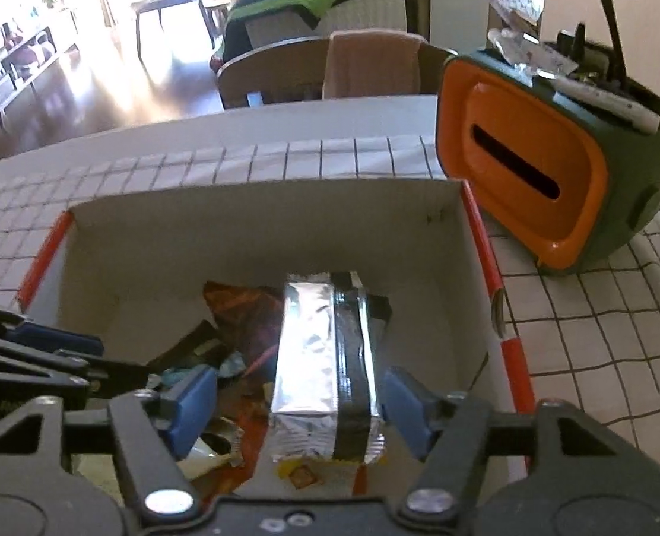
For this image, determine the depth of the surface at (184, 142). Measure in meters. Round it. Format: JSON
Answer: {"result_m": 0.53}
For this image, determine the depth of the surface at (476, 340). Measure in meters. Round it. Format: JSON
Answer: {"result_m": 0.24}
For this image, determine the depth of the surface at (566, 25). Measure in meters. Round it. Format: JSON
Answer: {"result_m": 0.80}
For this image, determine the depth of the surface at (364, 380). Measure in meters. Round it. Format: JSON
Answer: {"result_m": 0.19}
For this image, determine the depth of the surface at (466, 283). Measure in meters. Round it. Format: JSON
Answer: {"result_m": 0.26}
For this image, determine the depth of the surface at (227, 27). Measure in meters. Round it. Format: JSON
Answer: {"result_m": 1.66}
